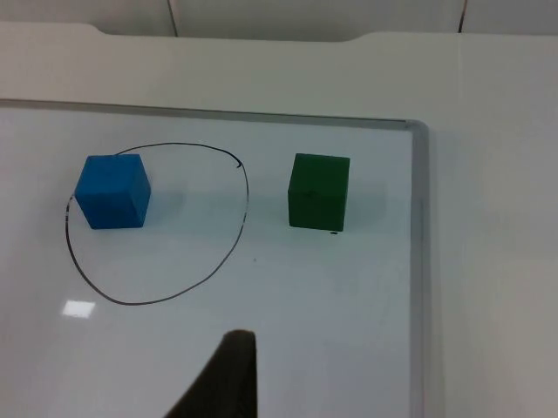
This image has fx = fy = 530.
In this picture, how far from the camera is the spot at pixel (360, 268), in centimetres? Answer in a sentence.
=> The estimated depth of the spot at pixel (360, 268) from the camera is 45.6 cm.
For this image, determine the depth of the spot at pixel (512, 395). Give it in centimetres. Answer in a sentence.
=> From the viewpoint of this photo, the spot at pixel (512, 395) is 37.7 cm away.
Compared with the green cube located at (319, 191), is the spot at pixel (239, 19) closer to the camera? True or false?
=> false
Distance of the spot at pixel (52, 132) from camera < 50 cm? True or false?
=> false
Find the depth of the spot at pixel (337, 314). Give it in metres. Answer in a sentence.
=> The z-distance from the camera to the spot at pixel (337, 314) is 0.427 m.
